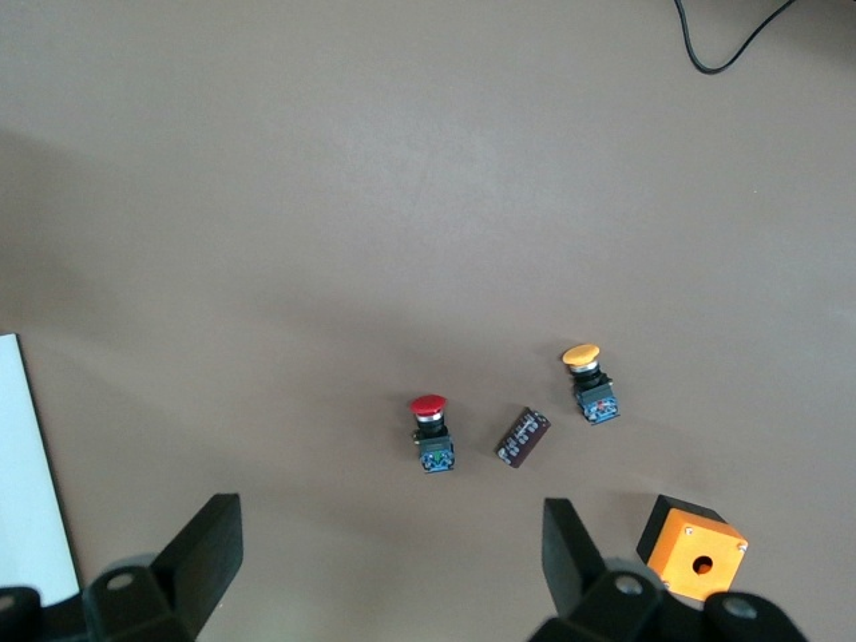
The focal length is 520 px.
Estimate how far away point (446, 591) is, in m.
0.60
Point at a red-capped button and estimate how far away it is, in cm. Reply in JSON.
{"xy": [430, 404], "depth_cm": 54.8}
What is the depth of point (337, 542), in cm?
59.8
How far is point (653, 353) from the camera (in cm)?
55.8
